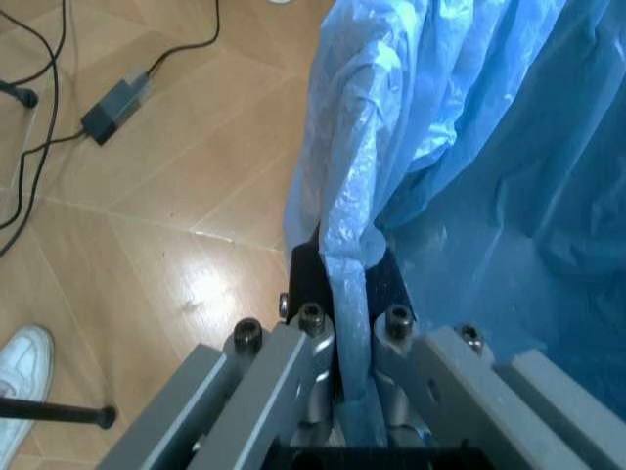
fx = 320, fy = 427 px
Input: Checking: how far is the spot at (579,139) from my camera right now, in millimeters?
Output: 187 millimeters
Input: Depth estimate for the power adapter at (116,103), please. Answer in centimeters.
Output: 75 centimeters
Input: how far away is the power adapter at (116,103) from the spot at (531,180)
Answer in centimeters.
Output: 85 centimeters
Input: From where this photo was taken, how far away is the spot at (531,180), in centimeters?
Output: 21 centimeters
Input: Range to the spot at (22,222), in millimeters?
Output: 687 millimeters
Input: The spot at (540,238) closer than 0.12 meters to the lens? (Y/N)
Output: N
